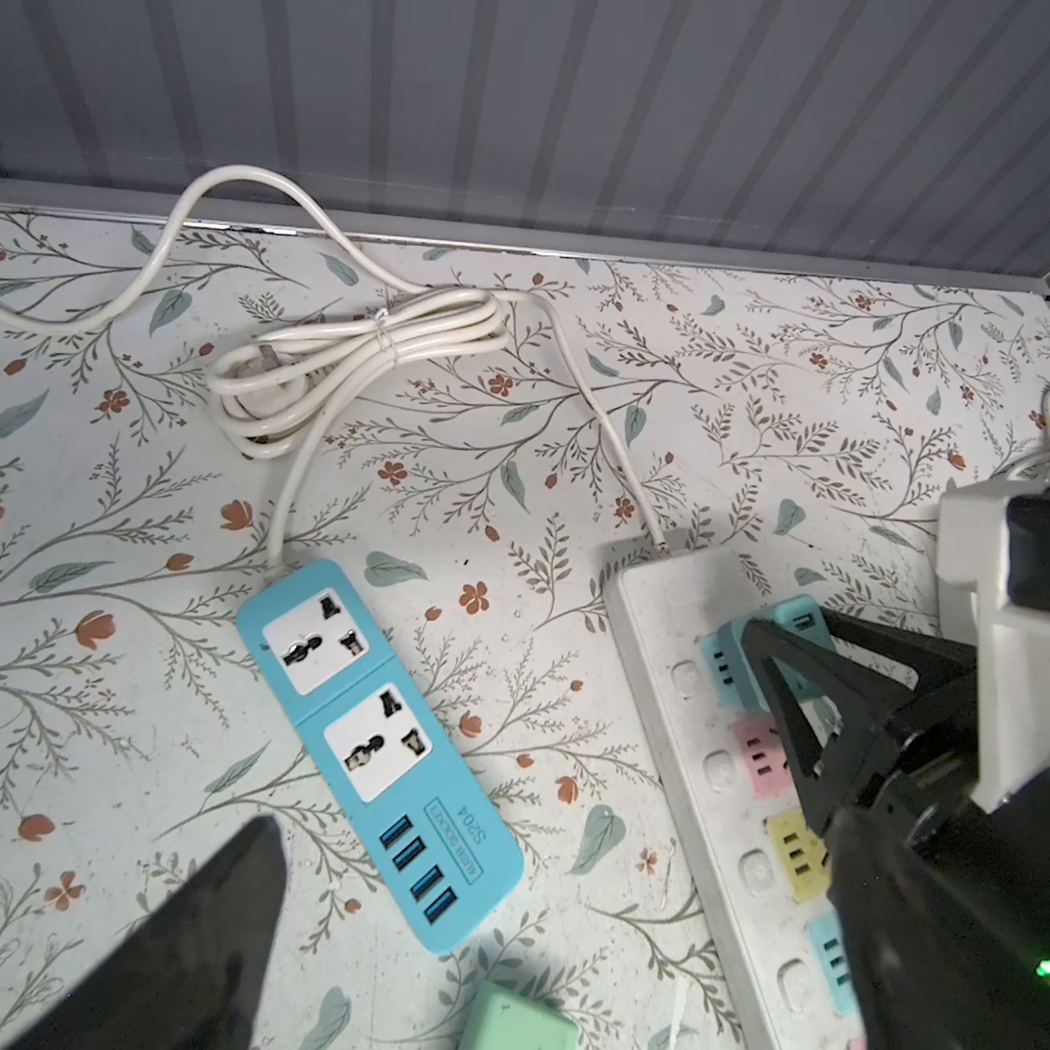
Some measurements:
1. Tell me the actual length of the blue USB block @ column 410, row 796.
In real life, the blue USB block @ column 410, row 796 is about 15.8 centimetres long.
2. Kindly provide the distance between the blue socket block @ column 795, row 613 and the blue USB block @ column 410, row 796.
The distance from the blue socket block @ column 795, row 613 to the blue USB block @ column 410, row 796 is 18.0 centimetres.
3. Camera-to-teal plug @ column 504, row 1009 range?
The camera is separated from the teal plug @ column 504, row 1009 by 24.4 centimetres.
